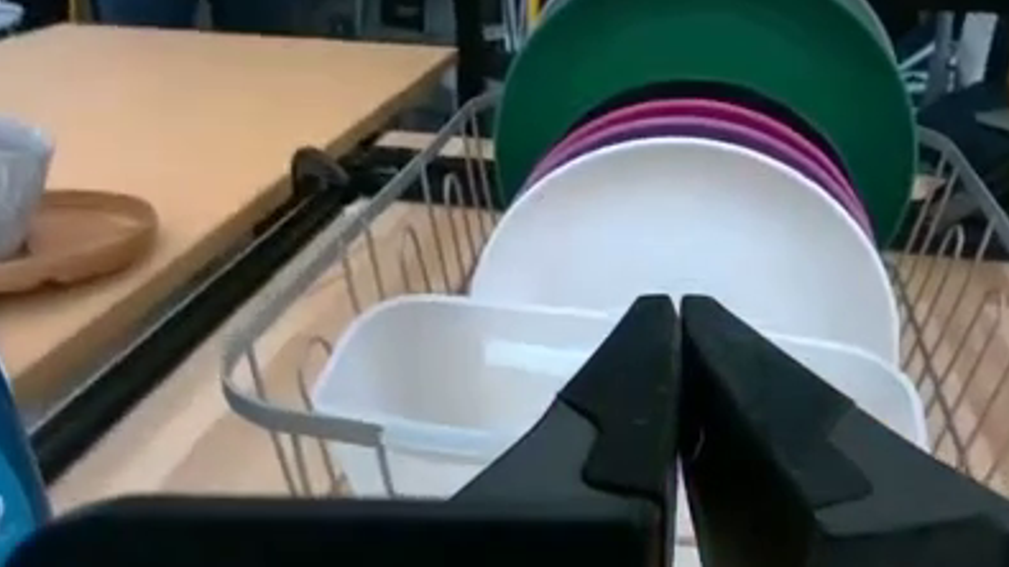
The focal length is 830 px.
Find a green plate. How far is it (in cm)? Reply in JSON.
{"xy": [711, 16], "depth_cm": 46.9}
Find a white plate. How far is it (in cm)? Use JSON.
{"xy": [673, 213], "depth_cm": 36.2}
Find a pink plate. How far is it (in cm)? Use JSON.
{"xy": [706, 128], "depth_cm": 38.7}
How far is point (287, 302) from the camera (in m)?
0.335
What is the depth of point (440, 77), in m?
1.259
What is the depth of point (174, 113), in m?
0.996
